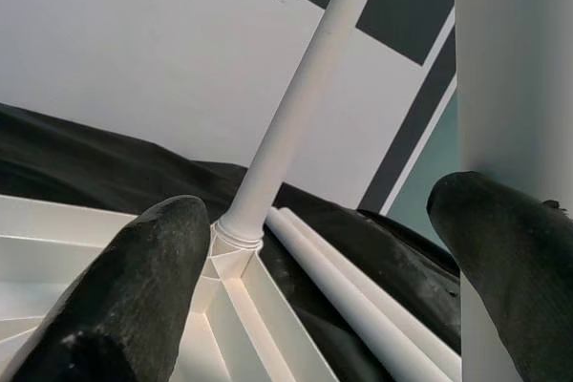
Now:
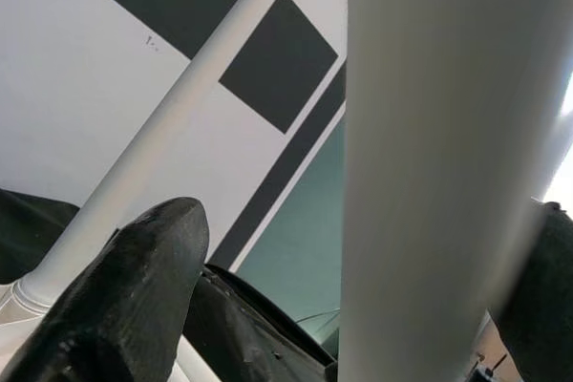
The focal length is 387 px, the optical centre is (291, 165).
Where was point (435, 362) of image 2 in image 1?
out of view
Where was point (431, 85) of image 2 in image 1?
out of view
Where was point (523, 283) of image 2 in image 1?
on the gripper
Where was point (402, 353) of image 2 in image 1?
out of view
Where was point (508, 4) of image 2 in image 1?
out of view
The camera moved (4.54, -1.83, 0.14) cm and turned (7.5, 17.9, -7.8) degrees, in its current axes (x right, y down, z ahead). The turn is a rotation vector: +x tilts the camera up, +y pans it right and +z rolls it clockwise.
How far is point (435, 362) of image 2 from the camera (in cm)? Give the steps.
In image 1: out of view, so can't triangulate
Estimated depth ≈ 8.0 cm
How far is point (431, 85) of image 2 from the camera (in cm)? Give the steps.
In image 1: out of view, so can't triangulate
Estimated depth ≈ 6.9 cm
